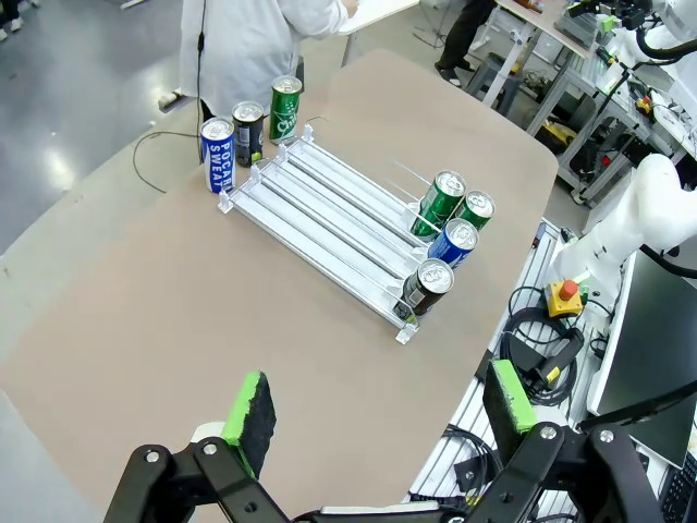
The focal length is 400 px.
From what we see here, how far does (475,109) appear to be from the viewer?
0.942 metres

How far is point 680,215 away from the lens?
1.744ft

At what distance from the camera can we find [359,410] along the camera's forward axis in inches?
21.04

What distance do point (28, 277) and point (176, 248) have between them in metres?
1.346

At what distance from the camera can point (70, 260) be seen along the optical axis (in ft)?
4.630

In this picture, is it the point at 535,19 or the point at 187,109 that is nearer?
the point at 535,19

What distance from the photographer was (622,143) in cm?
203.5

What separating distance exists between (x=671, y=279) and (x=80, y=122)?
9.219ft

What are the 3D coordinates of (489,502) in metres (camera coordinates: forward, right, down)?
(0.075, 0.032, 0.054)

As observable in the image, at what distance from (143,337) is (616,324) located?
1023mm

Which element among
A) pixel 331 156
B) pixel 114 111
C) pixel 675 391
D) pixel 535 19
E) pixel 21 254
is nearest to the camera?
pixel 675 391

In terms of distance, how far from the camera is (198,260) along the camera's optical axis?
0.588 metres

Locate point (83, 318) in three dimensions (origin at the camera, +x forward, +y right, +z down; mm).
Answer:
(502, -400, 79)

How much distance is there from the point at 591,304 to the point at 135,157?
2.007m

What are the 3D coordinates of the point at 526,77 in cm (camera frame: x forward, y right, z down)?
(270.3, 143.9, -151.4)

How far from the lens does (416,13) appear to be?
10.799 ft

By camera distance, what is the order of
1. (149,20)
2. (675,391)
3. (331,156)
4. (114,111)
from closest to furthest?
1. (675,391)
2. (331,156)
3. (114,111)
4. (149,20)

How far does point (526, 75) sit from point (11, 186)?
11.892 ft

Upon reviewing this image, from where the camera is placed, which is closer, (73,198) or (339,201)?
(339,201)

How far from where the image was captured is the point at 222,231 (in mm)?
620

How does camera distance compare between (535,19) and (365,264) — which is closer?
(365,264)

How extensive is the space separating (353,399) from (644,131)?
6.747 feet

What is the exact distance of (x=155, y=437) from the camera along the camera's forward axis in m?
0.455
